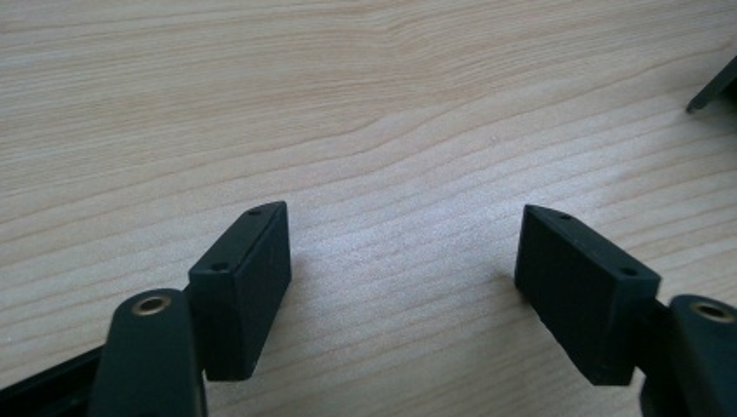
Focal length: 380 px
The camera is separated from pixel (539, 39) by 16.3 centimeters.
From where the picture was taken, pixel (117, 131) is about 13.5 centimeters away.
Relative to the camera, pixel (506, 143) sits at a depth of 13.5 centimeters.
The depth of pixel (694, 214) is 12.2 centimeters.
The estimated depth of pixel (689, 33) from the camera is 16.6 centimeters.
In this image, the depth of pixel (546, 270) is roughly 8.2 centimeters.
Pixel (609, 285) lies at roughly 6.4 centimeters from the camera.
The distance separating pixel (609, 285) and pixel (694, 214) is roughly 8.9 centimeters.
